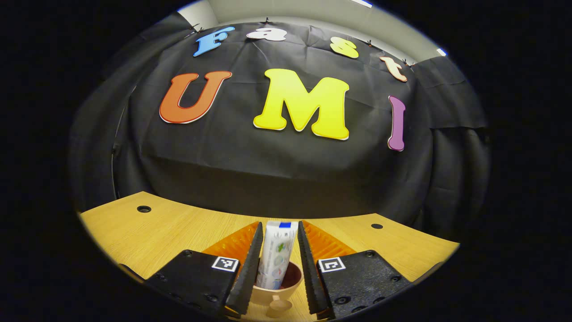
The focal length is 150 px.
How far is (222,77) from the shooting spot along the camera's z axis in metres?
0.399

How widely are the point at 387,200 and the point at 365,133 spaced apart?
0.358m

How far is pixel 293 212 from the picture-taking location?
456mm

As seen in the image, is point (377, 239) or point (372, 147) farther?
point (372, 147)

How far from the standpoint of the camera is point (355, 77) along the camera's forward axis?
0.481 m

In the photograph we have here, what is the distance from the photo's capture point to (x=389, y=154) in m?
0.497

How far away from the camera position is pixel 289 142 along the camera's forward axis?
0.438 metres

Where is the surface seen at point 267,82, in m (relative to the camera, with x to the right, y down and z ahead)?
(-0.061, -0.330, 0.425)

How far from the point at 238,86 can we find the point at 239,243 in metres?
0.509

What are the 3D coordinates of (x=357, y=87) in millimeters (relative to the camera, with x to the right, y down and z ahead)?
(318, -379, 479)

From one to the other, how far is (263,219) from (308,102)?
1.538 feet

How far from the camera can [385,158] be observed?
0.497 metres

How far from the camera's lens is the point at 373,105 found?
1.598 ft

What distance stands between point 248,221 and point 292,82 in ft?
1.811

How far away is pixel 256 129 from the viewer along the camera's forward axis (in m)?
0.424

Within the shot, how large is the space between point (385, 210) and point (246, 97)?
2.621 feet

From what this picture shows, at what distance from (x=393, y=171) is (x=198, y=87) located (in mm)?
885

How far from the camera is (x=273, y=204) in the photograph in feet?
1.451

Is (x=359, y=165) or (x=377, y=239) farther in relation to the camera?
(x=359, y=165)

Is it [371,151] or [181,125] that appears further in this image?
[371,151]

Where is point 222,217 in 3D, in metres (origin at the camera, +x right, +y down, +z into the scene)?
(-0.193, 0.186, 0.383)
